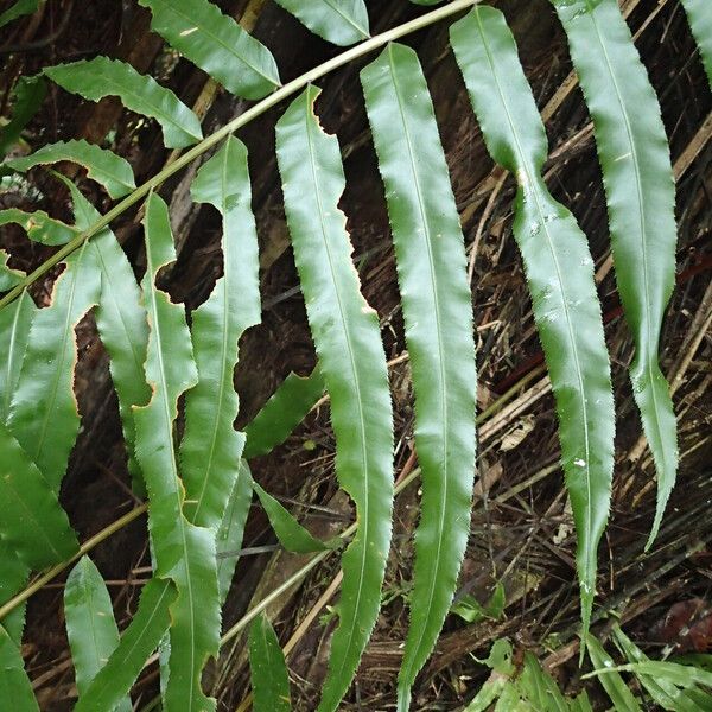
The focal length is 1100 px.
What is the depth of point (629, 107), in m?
0.298
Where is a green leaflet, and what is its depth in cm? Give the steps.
Pixel: (427, 334)
Edge pixels: (408, 49), (408, 704)
Size in pixels = 704 − 49 = 655 px
Real size ≈ 17.5 cm
Distance from the camera = focal length × real size ÷ size in pixels = 1100 × 17.5 ÷ 655 = 29.4 cm
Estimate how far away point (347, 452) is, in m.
0.294
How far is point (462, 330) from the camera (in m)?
0.294
